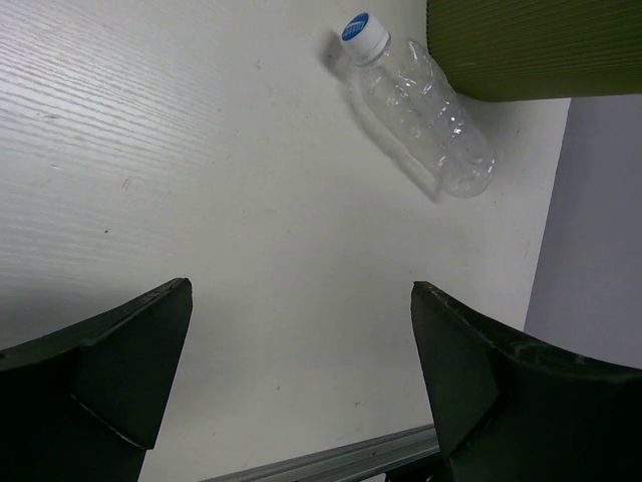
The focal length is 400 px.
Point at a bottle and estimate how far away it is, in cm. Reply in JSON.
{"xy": [404, 87], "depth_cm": 32.0}
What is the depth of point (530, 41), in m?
0.321
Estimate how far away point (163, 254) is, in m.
0.250
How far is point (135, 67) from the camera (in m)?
0.224
